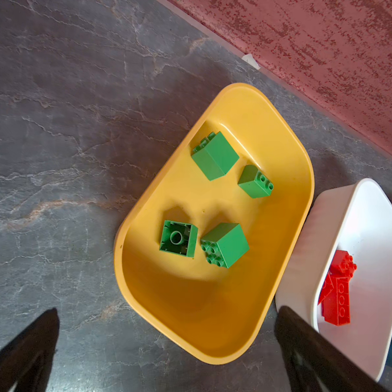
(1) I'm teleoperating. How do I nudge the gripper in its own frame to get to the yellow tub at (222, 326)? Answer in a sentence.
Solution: The displacement from the fingertips to the yellow tub at (222, 326) in the end-effector frame is 5.9 cm right, 12.8 cm down and 8.4 cm forward.
